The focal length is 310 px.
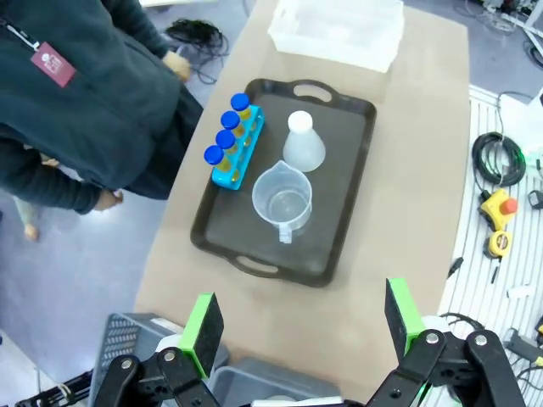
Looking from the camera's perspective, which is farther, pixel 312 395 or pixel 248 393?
pixel 248 393

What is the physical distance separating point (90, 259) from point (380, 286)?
5.647 feet

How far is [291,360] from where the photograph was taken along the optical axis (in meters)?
0.538

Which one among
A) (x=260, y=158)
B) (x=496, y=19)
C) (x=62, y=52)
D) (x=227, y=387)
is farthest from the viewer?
(x=496, y=19)

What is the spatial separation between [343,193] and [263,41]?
440 mm

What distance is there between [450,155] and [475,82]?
1.423 metres

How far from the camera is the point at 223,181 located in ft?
1.882

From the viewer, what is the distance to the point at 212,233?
610mm

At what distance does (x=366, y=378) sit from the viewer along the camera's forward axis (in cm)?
50.9

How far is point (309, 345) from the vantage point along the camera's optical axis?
540 mm

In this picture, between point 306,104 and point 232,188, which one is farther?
point 306,104

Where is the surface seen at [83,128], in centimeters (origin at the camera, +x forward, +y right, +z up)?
(50.8, -37.1, 15.6)

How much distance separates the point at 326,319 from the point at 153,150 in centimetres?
54.8

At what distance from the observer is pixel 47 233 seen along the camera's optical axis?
1.750m

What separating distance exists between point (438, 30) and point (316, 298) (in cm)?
74.9

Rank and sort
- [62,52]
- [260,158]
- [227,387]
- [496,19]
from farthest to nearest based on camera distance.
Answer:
[496,19] > [260,158] > [227,387] > [62,52]

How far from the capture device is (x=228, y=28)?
1.857m

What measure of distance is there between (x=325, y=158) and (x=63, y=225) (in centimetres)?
190.4

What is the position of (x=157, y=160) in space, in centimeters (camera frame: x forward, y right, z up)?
(77.1, -30.8, 12.6)

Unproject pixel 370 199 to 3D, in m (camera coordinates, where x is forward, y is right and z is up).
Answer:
(0.583, 0.189, 0.017)

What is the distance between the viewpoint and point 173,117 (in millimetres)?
749

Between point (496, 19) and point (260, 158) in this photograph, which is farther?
point (496, 19)

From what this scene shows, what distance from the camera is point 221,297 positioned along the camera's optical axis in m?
0.584
